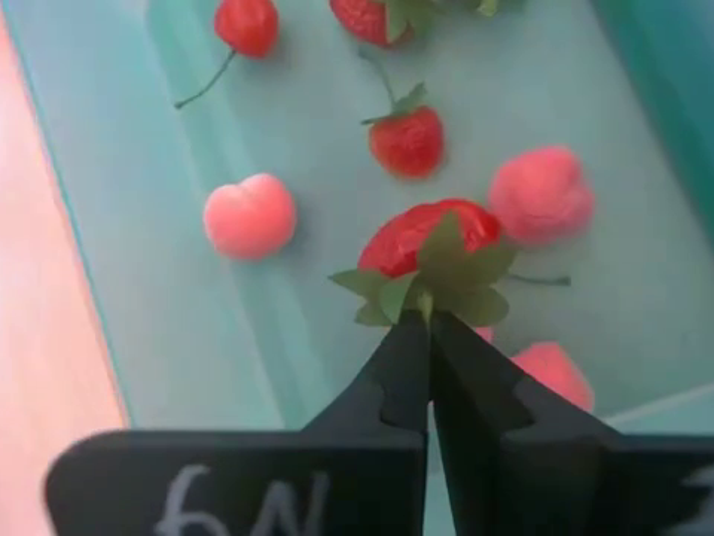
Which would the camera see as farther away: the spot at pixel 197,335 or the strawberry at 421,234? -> spot at pixel 197,335
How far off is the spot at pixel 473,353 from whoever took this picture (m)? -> 0.083
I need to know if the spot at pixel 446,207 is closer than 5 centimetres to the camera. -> Nope
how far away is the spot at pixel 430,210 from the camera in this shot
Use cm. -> 12.7
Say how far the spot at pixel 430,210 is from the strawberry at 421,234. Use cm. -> 0.9
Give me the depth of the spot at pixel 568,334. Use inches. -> 6.4
